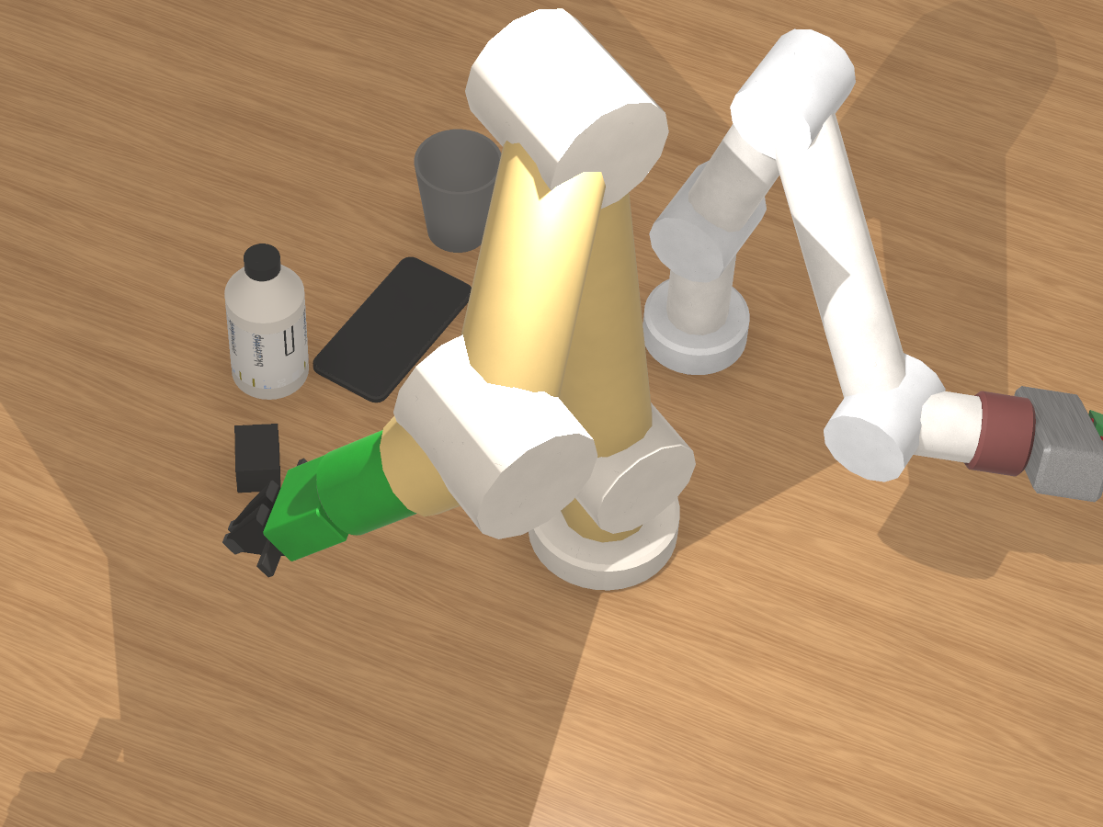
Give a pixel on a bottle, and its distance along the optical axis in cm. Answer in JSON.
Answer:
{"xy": [267, 325], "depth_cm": 224.0}

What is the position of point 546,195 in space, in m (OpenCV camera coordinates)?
(-0.003, -0.142, 1.765)

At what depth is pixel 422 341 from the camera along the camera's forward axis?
7.717ft

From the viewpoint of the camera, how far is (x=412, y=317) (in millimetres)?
2368

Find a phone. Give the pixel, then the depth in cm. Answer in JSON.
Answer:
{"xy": [392, 329], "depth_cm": 235.9}

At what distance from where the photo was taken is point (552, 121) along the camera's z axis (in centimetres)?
175.1

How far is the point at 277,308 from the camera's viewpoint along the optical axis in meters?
2.236

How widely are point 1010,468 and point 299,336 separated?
60.1 centimetres

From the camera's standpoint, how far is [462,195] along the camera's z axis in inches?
92.48

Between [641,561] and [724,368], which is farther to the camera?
[724,368]

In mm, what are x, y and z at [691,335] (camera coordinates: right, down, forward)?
(120, -67, 2332)

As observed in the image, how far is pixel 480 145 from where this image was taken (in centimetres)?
239.8

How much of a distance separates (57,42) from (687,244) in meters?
0.704

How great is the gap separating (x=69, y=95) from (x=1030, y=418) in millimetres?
971

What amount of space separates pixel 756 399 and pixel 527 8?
0.513 meters

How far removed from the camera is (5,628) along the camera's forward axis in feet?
7.112

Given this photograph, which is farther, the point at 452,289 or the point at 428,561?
the point at 452,289

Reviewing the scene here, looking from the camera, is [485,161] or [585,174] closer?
[585,174]

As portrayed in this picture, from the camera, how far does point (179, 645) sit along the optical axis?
7.098 ft
